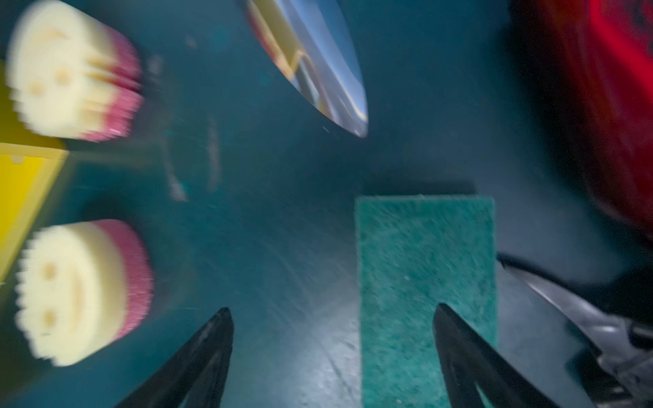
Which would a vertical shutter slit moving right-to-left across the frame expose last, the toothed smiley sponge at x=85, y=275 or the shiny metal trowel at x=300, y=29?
the toothed smiley sponge
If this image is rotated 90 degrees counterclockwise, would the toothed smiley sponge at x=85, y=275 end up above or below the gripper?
below
